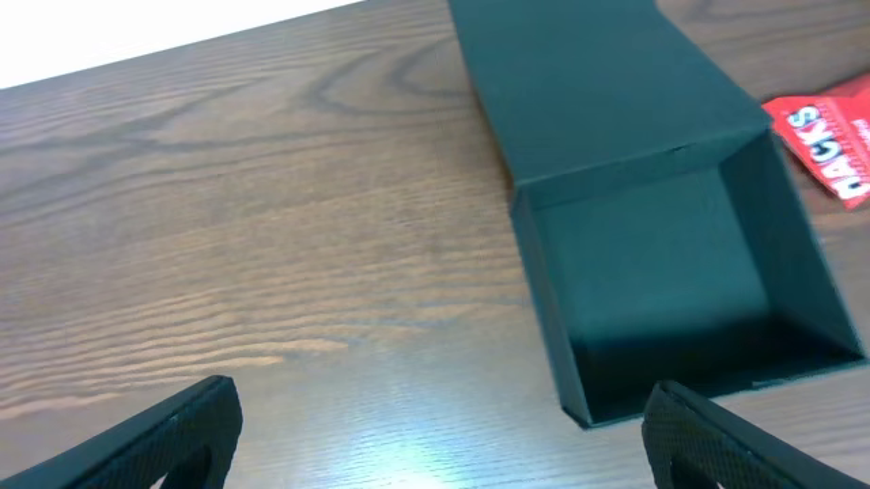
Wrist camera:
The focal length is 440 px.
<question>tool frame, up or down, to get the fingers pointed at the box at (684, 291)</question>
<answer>down</answer>
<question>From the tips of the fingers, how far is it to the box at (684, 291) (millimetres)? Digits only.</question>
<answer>366</answer>
